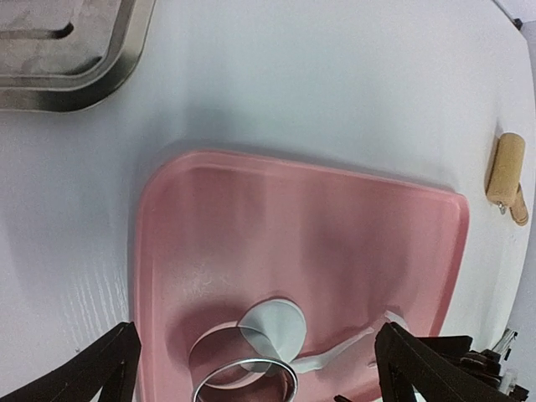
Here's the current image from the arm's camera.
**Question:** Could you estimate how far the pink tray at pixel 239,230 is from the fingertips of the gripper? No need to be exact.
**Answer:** about 7 cm

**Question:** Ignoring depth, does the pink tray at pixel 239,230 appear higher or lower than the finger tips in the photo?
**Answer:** higher

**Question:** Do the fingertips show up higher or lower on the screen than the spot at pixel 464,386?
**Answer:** higher

